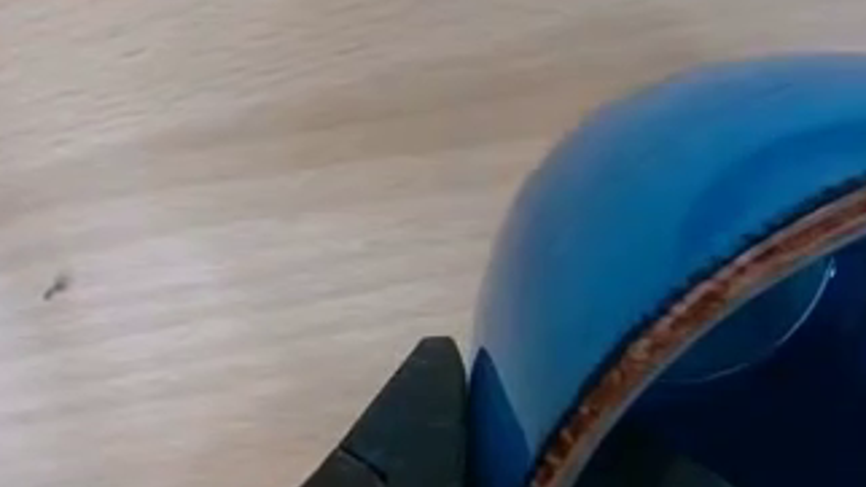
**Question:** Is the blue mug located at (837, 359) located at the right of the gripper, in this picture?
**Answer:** yes

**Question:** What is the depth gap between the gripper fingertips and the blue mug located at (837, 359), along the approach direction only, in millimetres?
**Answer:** 26 millimetres

